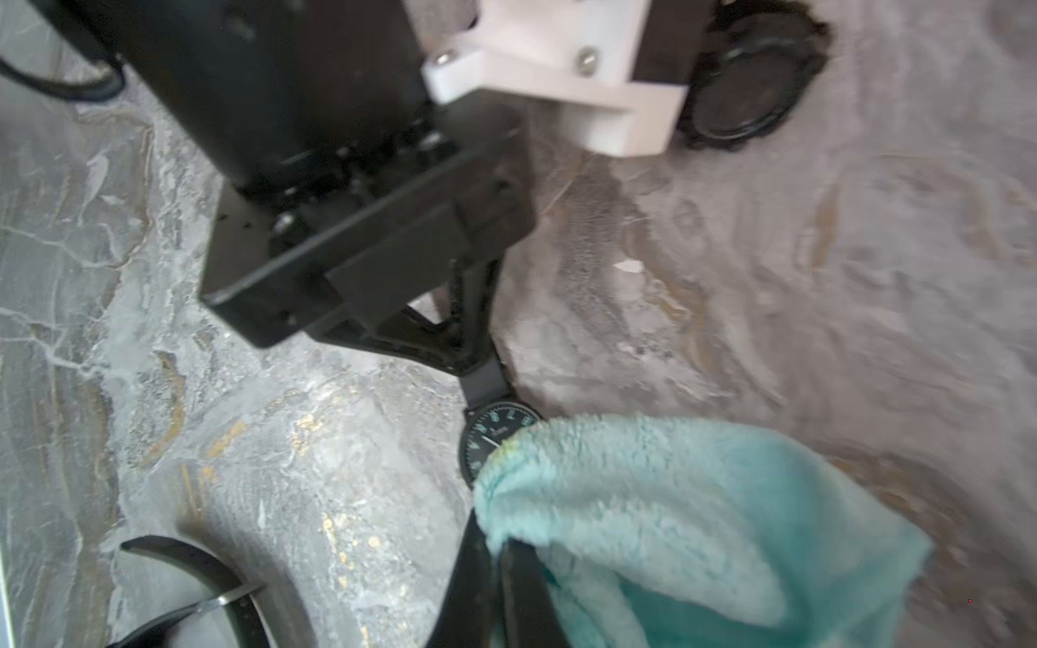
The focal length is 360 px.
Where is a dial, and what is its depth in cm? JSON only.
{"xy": [498, 419], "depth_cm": 15.8}
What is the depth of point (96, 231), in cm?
20.8
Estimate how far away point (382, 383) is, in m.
0.178
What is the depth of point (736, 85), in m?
0.162
